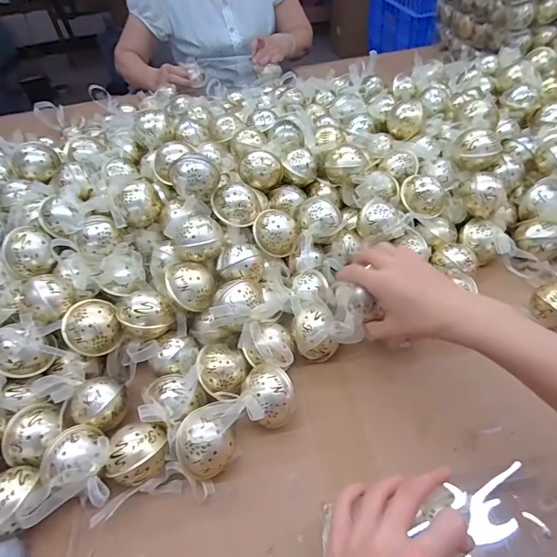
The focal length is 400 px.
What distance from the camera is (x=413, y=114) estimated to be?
0.588 metres

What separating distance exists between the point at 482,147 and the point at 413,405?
13.18 inches

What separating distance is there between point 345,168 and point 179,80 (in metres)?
0.677

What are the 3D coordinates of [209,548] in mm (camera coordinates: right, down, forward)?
(-58, 229, 342)

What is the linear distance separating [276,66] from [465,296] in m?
0.875

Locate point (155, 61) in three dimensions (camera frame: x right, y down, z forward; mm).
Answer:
(-367, -647, 1203)

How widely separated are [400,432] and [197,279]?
257 mm

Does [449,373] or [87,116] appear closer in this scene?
[449,373]

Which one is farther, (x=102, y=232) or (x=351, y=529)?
(x=102, y=232)

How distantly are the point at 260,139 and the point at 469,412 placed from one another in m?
0.440

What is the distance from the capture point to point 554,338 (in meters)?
0.310

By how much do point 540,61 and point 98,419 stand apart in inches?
37.10

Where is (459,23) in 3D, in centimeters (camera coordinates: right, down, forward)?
(45.0, -63.3, 100.3)

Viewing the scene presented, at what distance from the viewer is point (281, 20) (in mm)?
1195

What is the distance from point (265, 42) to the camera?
3.330ft

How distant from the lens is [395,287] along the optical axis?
37.0 centimetres

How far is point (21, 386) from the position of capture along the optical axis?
41.8 cm

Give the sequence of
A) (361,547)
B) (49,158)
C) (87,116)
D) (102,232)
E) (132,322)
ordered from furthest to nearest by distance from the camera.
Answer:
1. (87,116)
2. (49,158)
3. (102,232)
4. (132,322)
5. (361,547)

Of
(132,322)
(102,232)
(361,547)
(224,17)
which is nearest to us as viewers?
(361,547)

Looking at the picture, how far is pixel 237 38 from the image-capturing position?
1160mm

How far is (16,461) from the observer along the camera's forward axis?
0.375 m

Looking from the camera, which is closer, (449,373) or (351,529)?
(351,529)

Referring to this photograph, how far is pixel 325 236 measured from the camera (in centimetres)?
49.8
